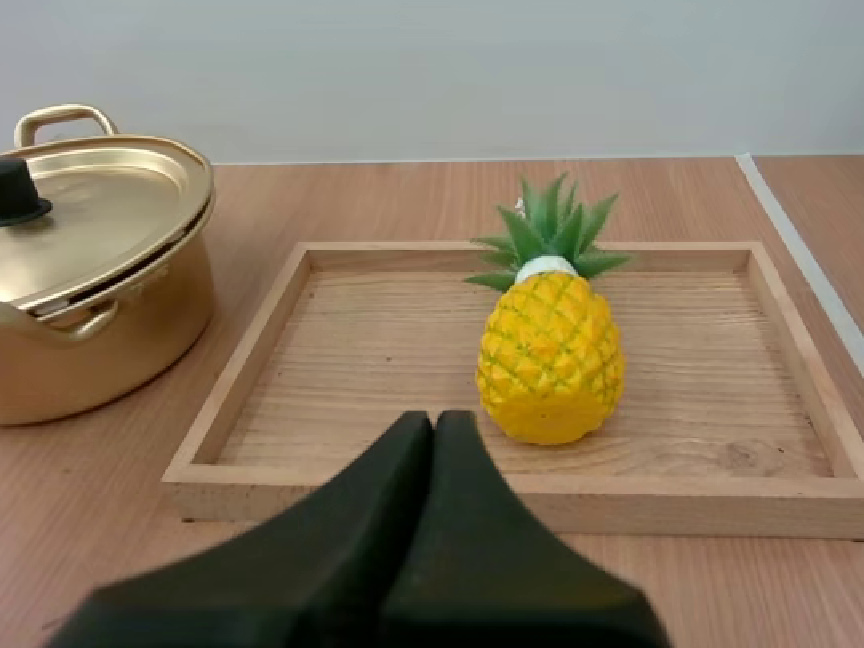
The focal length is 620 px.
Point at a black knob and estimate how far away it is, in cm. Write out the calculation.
Position in the image: (16, 204)
Edges: (20, 159), (20, 223)
Apparent size = 223 - 159 = 64 px
True size ~ 2.9 cm
Depth = focal length * true size / apparent size = 620 * 2.9 / 64 = 28.1 cm
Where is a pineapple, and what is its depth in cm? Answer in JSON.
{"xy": [551, 360], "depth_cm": 21.8}
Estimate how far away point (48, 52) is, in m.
0.443
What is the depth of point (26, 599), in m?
0.217
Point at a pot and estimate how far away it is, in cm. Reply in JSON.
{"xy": [103, 287], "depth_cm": 24.9}
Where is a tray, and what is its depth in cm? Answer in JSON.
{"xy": [732, 439], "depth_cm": 25.1}
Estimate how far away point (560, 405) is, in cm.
22.0
